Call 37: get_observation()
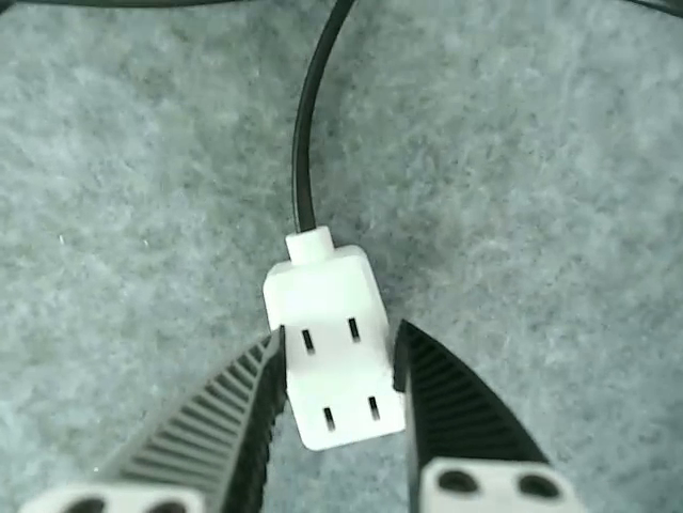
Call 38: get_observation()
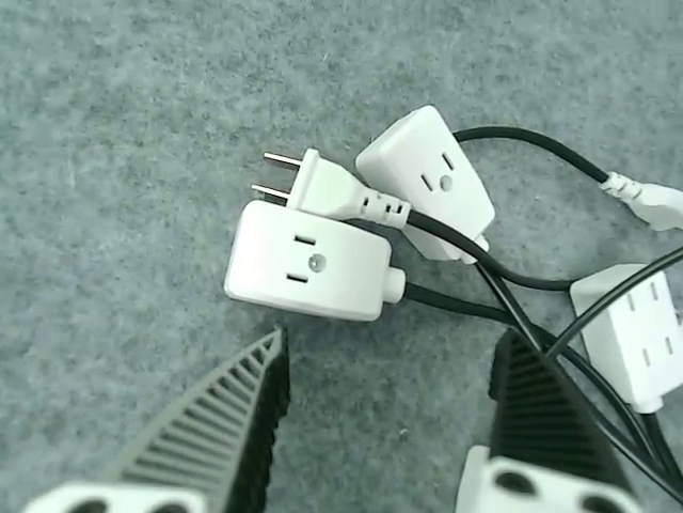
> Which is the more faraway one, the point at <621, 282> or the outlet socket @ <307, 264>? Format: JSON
{"estimate": "point at <621, 282>"}
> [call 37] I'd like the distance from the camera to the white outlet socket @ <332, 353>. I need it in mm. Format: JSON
{"estimate_mm": 117}
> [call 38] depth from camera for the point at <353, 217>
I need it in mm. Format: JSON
{"estimate_mm": 159}
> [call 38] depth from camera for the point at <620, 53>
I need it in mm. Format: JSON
{"estimate_mm": 245}
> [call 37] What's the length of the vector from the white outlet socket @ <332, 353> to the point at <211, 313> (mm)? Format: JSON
{"estimate_mm": 41}
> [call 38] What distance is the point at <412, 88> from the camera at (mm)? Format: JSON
{"estimate_mm": 200}
